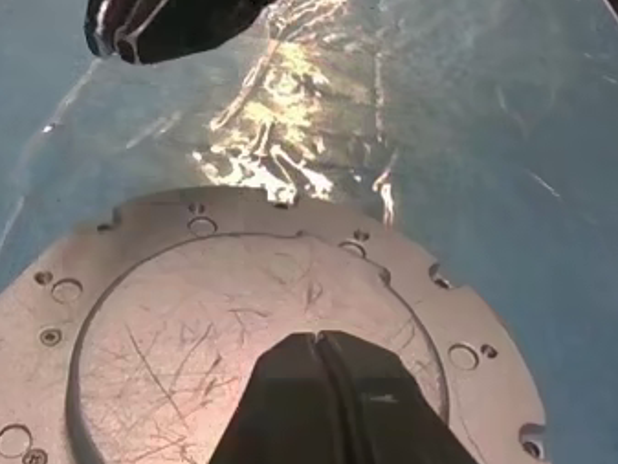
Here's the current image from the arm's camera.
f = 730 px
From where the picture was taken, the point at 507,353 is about 122 millimetres away.
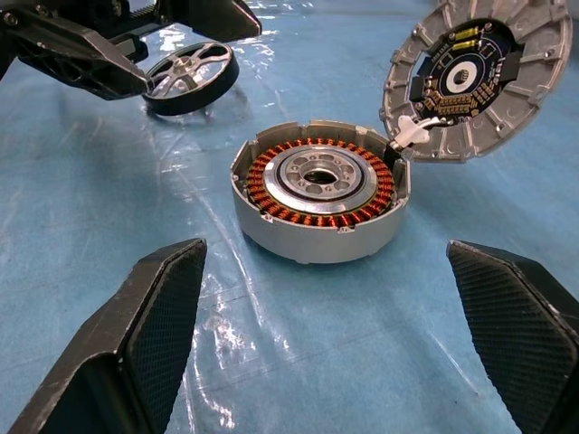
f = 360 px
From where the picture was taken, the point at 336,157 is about 187 millimetres away.
